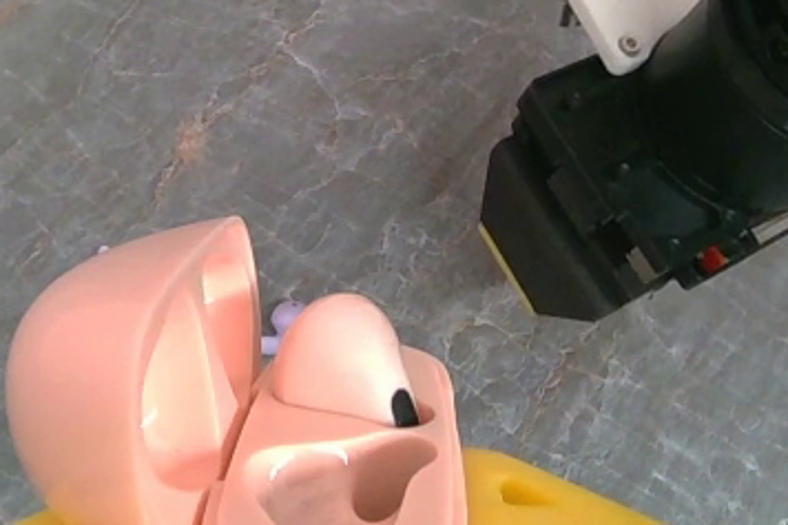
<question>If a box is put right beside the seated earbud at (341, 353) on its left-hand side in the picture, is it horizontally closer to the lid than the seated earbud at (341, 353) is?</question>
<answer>yes</answer>
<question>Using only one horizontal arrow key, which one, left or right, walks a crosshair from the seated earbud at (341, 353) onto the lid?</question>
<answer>left</answer>
